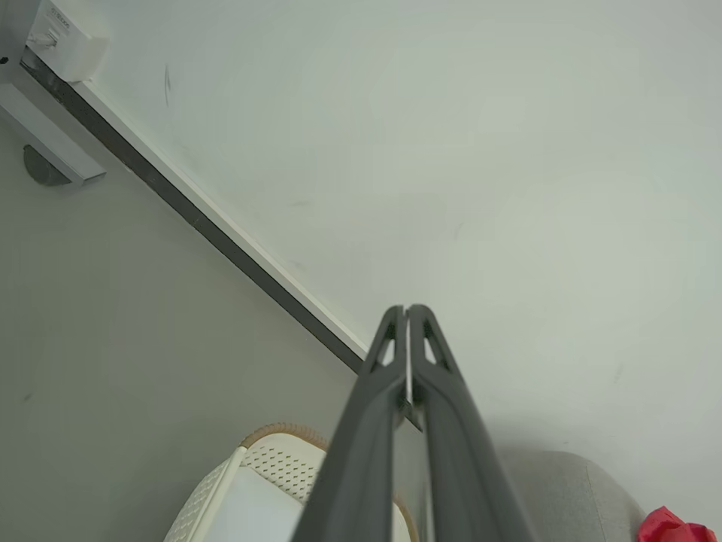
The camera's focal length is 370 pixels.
Taking depth into account, pixel (27, 185) and pixel (278, 205) are 0.348 metres apart.
Comparing pixel (27, 185) and pixel (667, 475), the smaller distance from the camera belongs to pixel (27, 185).
Between pixel (685, 178) and pixel (278, 205), the one closer to the camera is pixel (685, 178).
Pixel (653, 254) sits 0.528 metres from the camera.
Weighing pixel (550, 445) against pixel (284, 406) for camera distance, the nearer is pixel (284, 406).
